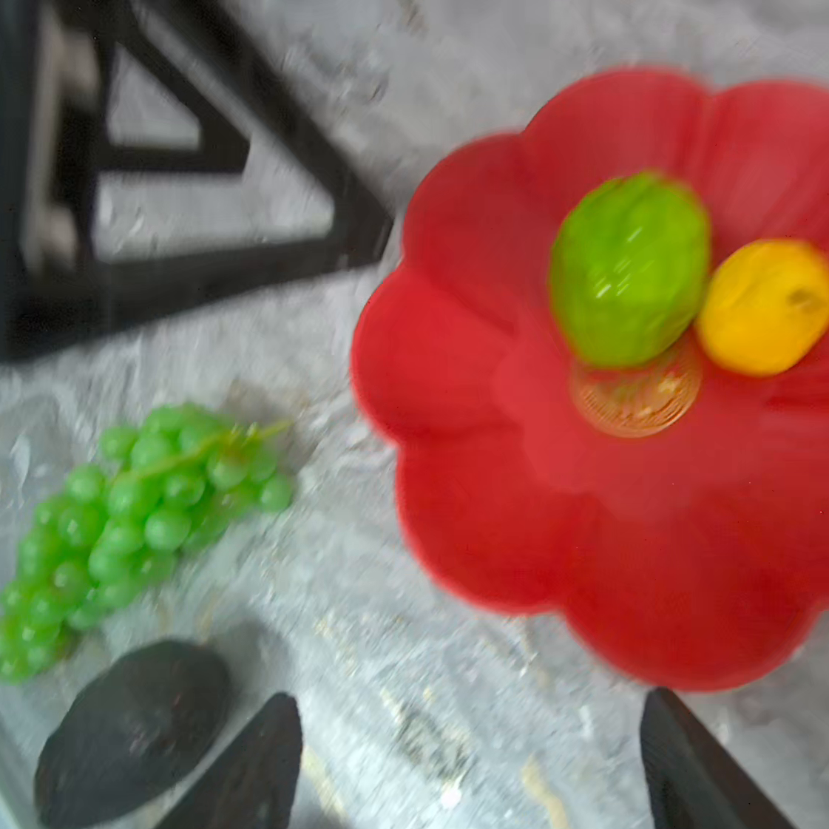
### Which vertical edge of the frame is the closest one to the small yellow fruit located at <775, 288>, left or right?
right

### From which side of the photo should a sideways-moving cover start so that the bumpy lime-green ball located at <631, 242> stays visible longer than the small yellow fruit located at <775, 288>, right or left?
right

### Does the bumpy lime-green ball located at <631, 242> fall inside the right half of the frame?
yes

